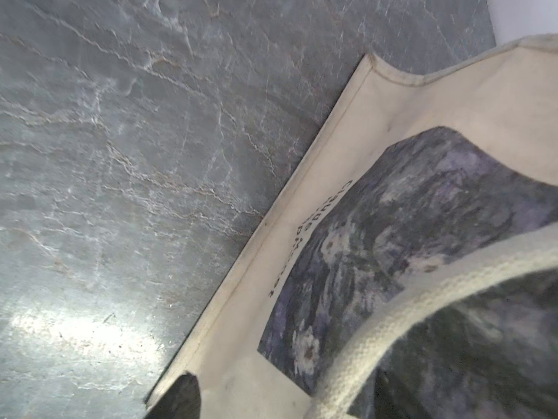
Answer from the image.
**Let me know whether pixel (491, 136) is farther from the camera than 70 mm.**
yep

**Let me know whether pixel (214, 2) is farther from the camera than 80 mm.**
yep

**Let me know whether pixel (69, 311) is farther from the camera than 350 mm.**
nope

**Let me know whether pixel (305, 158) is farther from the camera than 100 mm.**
yep

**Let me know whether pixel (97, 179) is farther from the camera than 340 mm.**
nope

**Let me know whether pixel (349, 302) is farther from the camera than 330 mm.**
nope

